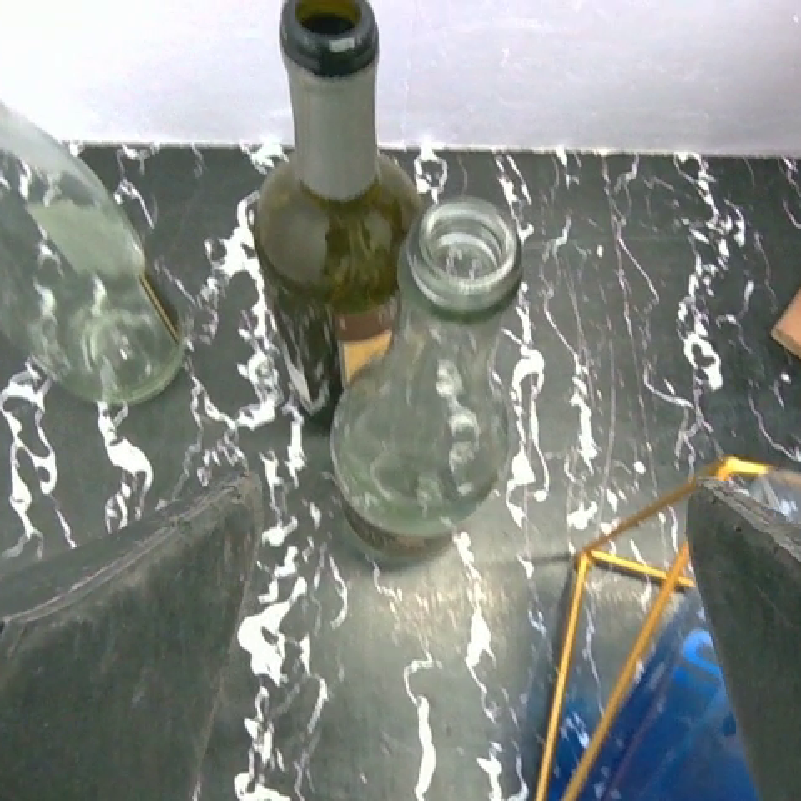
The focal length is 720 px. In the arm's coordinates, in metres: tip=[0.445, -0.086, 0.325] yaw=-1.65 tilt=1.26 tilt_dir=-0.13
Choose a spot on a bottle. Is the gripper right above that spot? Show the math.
Bottle: pixel (30, 241)
Spot straight below the gripper: (402, 624)
Error right in the image ~ -0.172 m
Error up in the image ~ 0.140 m
Image right, in the arm's axes = (cos(yaw), sin(yaw)) = (cos(-1.65), sin(-1.65)) = (-0.079, -0.997)
Image up, in the arm's axes = (-sin(yaw), cos(yaw)) = (0.997, -0.079)
Move = error right * image right + error up * image up = -0.172 * (-0.079, -0.997) + 0.140 * (0.997, -0.079) = (0.153, 0.160) m
New position = tip + move = (0.445, -0.086) + (0.153, 0.160) = (0.598, 0.074) m
Distance to move = sqrt(0.153**2 + 0.160**2) = 0.221 m
Lined up (within 0.02 m)? 0.221 >= 0.02, so no
